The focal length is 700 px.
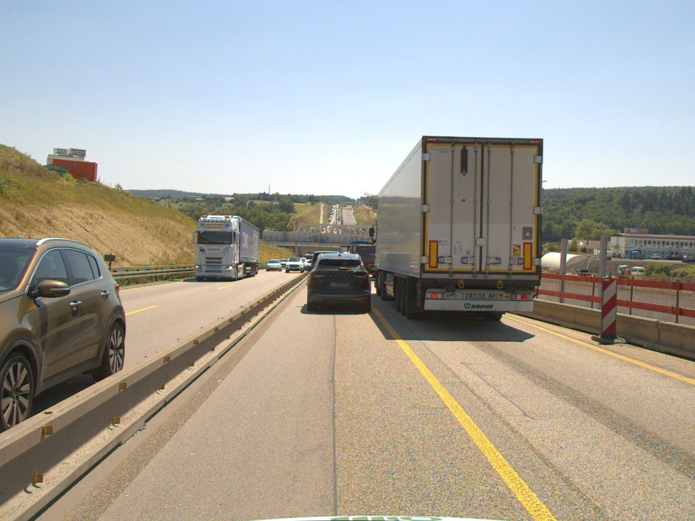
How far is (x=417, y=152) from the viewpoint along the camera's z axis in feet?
52.4

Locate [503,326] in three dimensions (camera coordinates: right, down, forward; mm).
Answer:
(3565, 1430, 16000)

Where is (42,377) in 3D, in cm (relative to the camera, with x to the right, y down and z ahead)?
(-268, 98, 618)

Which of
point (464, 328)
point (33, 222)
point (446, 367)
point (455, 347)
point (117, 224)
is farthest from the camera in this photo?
point (117, 224)

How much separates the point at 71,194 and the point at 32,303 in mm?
56419

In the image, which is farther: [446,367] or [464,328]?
[464,328]

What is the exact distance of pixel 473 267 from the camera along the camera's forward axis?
47.8ft

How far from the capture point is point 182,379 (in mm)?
7860

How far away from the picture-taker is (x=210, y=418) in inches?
256

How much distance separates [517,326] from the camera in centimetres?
1500

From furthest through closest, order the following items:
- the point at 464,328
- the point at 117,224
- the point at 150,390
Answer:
the point at 117,224 > the point at 464,328 > the point at 150,390

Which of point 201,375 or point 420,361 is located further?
point 420,361

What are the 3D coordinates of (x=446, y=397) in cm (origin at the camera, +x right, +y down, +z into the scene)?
(109, 143, 770)

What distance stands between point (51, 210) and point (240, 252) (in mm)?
13632

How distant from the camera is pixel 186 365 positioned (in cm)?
831

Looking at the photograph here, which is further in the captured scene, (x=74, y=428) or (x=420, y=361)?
(x=420, y=361)

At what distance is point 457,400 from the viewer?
296 inches

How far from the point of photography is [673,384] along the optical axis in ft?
28.8

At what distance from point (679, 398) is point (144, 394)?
5770 mm

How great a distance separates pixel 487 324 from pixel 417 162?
13.1 ft

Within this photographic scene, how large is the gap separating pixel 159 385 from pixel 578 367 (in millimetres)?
5974

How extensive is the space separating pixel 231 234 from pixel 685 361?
37.9 m

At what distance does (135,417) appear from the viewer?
6001 millimetres
